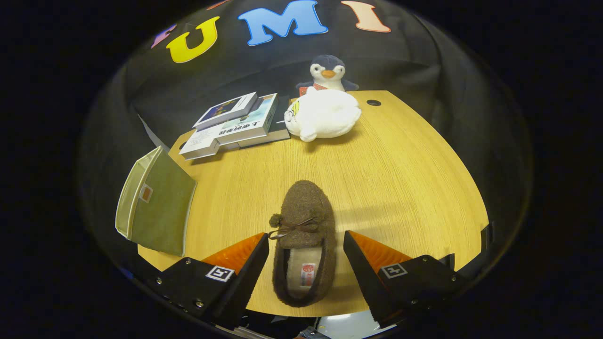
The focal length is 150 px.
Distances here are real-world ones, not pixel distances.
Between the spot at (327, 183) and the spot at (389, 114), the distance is 35.2 cm.
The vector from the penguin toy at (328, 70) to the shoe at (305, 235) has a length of 44.1 cm.
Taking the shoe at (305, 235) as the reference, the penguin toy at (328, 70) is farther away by 13.5 cm.
